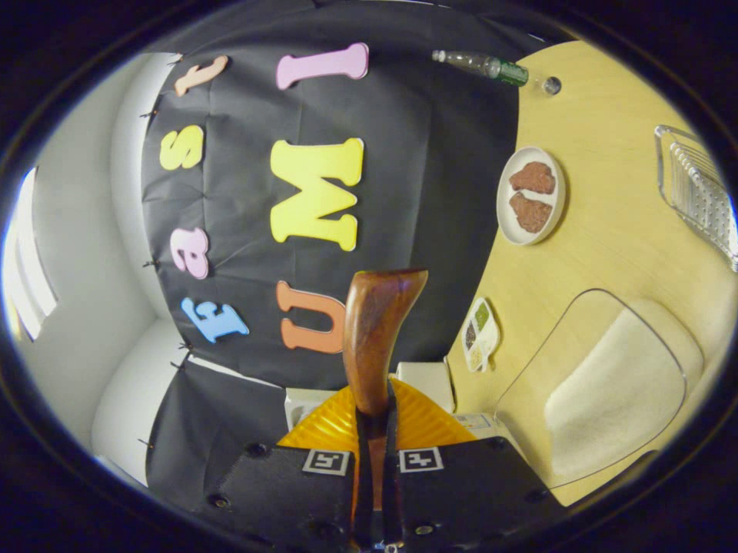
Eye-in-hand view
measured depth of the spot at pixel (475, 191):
58.5 centimetres.
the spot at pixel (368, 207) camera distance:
67.2 centimetres.
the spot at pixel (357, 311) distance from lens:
8.9 centimetres.
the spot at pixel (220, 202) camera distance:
73.2 centimetres.
